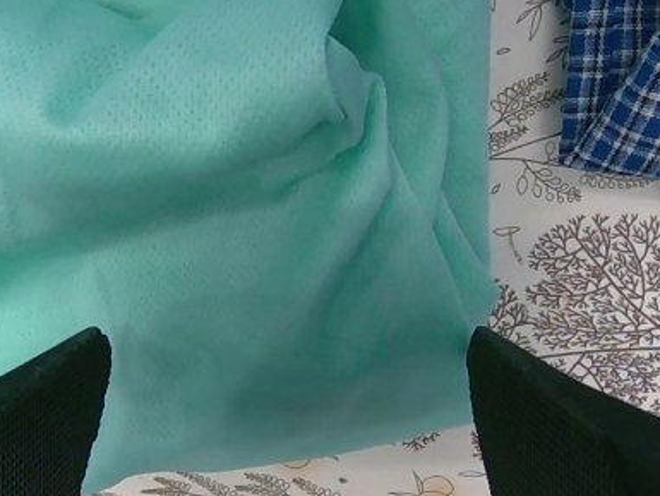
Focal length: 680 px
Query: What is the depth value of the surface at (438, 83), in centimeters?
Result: 14.7
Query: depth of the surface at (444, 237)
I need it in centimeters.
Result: 15.6
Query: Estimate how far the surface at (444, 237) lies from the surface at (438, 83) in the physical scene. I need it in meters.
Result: 0.034
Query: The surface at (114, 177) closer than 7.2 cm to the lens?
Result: No
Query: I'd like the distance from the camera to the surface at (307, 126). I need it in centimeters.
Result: 12.3
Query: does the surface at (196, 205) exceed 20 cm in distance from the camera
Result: No
